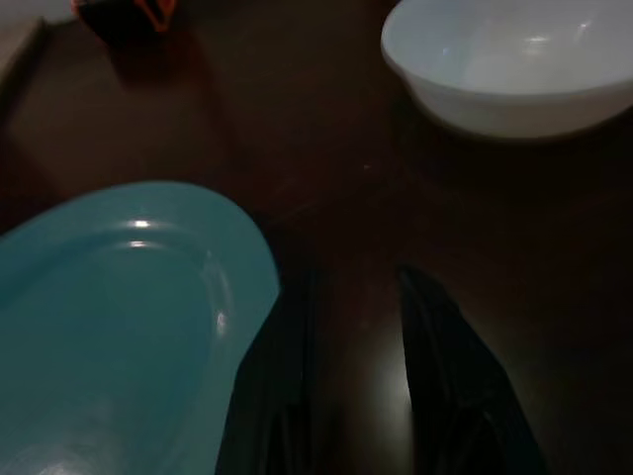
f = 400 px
What depth would a depth sensor at the camera report for the point at (162, 318)?
~183 millimetres
In terms of depth, which comes first from the camera: the point at (209, 377) or the point at (429, 337)?
the point at (429, 337)
What distance is the point at (21, 77) from the camera at?
~462 millimetres
distance from camera to the point at (370, 131)?
~236 millimetres
